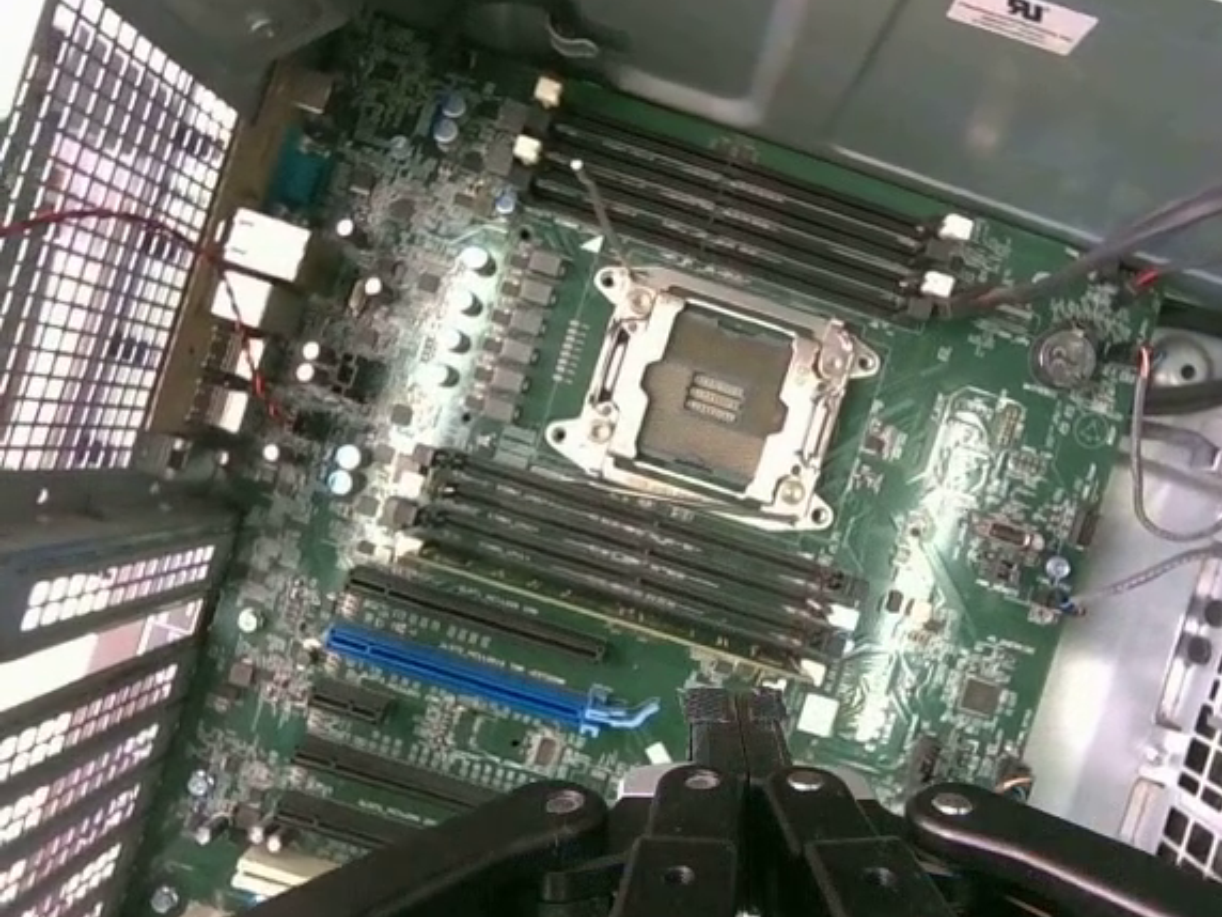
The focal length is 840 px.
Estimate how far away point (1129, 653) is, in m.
0.317
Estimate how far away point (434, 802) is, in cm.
28.6
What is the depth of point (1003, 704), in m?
0.296
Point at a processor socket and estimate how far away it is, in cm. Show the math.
Position in the image: (714, 396)
Edges: (596, 364), (831, 434)
Apparent span = sqrt((831 - 596)^2 + (434 - 364)^2) = 245 px
Physical span ≈ 8.4 cm
Depth = focal length * physical span / apparent span = 840 * 8.4 / 245 = 28.8 cm
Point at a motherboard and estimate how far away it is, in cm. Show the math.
Position in the image: (624, 424)
Edges: (226, 444), (1049, 666)
Apparent span = sqrt((1049 - 226)^2 + (666 - 444)^2) = 852 px
Physical span ≈ 29.6 cm
Depth = focal length * physical span / apparent span = 840 * 29.6 / 852 = 29.2 cm
